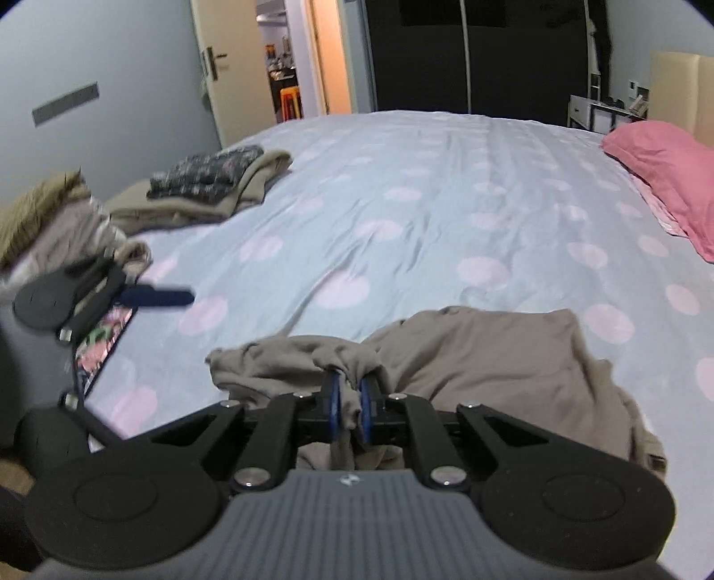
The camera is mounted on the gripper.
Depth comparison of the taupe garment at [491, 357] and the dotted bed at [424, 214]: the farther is the dotted bed.
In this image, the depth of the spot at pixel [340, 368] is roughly 4.9 inches.
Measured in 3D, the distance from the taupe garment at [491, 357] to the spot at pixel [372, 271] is 7.8 inches.
